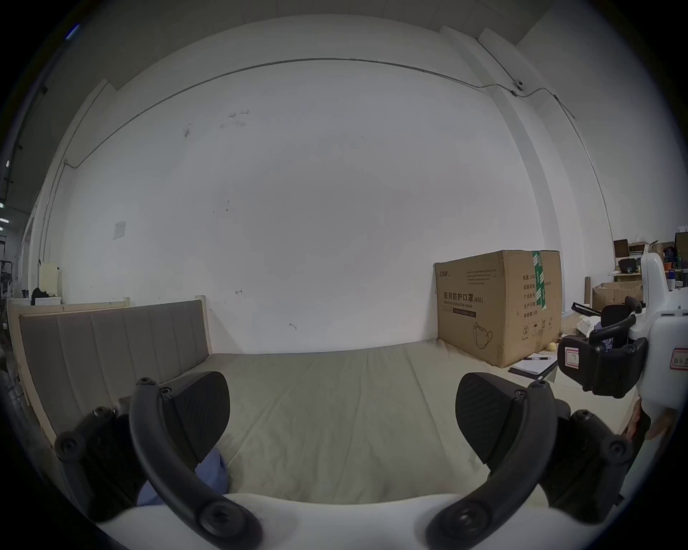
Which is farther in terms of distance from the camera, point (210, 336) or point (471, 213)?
point (471, 213)

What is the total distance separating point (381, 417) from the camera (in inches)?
19.15

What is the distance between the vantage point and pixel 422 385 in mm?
644

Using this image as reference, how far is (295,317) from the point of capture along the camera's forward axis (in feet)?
3.826

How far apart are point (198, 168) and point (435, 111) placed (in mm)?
2032

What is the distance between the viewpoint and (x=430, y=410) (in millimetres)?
479

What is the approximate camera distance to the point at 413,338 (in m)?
1.219

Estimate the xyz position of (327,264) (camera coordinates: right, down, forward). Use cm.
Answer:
(-9.9, -7.0, 119.6)

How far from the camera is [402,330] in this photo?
121.6 centimetres

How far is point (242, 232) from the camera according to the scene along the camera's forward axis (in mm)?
1158

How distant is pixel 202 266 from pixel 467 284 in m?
1.567

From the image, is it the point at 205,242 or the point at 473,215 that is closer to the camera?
the point at 205,242

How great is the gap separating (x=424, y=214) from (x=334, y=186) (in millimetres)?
623

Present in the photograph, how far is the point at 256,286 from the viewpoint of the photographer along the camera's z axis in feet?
3.787

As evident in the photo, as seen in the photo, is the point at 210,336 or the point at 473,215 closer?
the point at 210,336

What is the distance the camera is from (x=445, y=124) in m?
1.311

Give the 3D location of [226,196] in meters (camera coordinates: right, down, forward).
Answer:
(-0.789, -0.532, 1.154)

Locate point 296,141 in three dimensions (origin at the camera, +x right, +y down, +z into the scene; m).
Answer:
(-0.340, -0.951, 1.209)

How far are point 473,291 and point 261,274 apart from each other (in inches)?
45.90

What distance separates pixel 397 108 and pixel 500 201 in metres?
1.172

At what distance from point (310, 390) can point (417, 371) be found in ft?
1.452
